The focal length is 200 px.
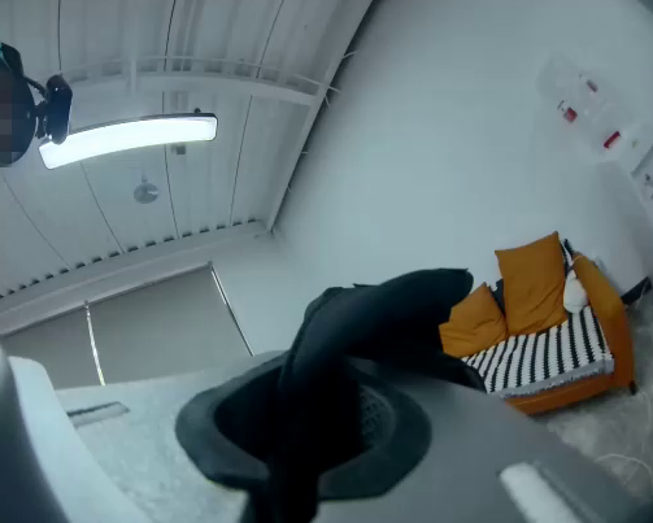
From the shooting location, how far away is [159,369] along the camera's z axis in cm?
161.9

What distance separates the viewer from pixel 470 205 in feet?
3.76

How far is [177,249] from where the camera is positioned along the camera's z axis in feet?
6.91

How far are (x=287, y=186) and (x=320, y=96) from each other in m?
1.23

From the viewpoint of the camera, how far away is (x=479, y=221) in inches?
44.41

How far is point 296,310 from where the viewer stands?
8.245 ft

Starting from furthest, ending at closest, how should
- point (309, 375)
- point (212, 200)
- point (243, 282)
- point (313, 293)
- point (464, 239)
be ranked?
1. point (313, 293)
2. point (243, 282)
3. point (212, 200)
4. point (464, 239)
5. point (309, 375)

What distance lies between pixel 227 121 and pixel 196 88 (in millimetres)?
505

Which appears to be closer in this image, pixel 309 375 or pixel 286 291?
pixel 309 375

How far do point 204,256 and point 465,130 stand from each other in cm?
299.4

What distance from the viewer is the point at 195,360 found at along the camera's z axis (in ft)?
6.11

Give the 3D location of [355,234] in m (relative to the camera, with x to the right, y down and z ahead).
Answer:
(0.288, -0.272, 1.951)

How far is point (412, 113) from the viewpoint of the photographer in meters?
1.20

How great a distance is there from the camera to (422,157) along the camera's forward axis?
1.28m

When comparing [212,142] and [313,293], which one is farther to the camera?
[313,293]

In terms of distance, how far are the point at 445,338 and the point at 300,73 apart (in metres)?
2.46

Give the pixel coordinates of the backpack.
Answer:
(347, 353)

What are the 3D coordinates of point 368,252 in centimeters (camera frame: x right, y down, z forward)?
(40.3, -8.7, 189.2)
